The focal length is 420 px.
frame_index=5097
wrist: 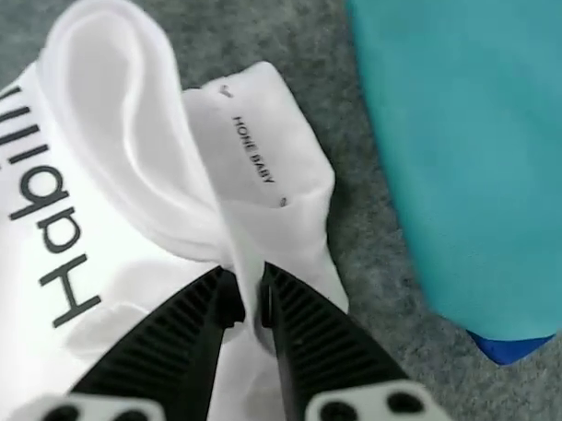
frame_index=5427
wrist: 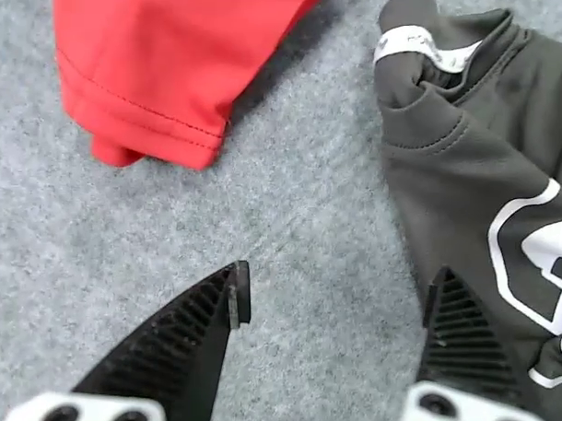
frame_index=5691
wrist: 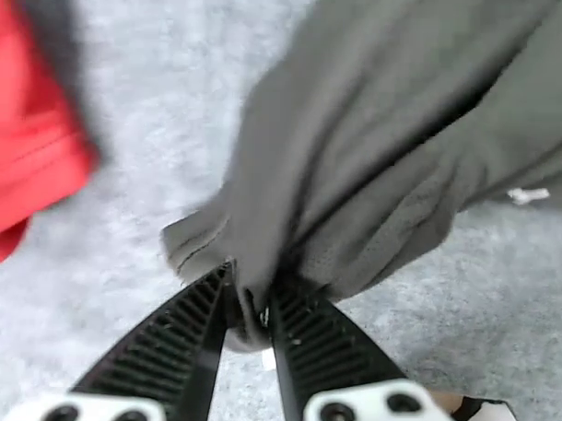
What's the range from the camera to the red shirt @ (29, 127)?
0.131m
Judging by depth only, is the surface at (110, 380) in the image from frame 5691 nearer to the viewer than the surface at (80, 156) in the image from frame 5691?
yes
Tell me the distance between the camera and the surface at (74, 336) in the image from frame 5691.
0.182m
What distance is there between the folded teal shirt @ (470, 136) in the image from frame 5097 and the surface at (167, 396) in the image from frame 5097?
0.134m
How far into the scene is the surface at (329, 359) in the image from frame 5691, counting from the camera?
0.089m
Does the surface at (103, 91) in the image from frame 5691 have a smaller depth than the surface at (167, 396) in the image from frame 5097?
no
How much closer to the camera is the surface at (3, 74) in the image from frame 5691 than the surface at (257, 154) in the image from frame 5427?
0.075m
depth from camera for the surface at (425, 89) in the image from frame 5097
0.156m
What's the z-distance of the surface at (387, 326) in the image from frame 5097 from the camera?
0.185m
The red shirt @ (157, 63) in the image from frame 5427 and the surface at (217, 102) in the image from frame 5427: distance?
0.028m
